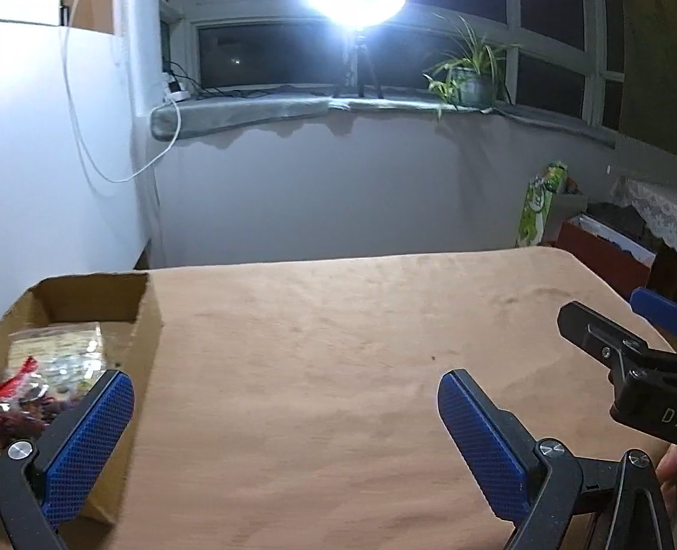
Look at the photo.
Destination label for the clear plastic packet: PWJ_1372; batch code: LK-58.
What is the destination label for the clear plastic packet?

The destination label for the clear plastic packet is PWJ_1372.

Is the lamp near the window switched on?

Yes, the lamp near the window is switched on.

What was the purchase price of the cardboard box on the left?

The photo cannot show its price.

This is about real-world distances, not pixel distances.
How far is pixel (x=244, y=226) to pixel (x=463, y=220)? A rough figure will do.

approx. 62cm

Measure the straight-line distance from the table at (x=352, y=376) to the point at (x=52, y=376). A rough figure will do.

approx. 27cm

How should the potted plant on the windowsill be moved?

Hold the pot upright, avoiding the leaves.

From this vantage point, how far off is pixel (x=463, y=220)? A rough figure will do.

approx. 102cm

